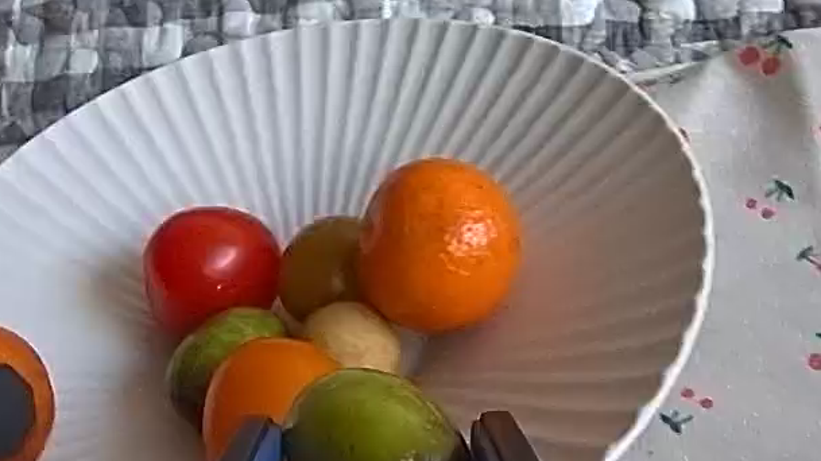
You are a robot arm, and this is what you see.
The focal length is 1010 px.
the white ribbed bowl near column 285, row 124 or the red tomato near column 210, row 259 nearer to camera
The red tomato

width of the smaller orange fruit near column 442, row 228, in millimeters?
37 millimeters

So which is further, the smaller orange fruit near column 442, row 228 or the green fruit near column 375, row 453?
The smaller orange fruit

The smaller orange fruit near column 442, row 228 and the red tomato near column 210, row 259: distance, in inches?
2.6 inches

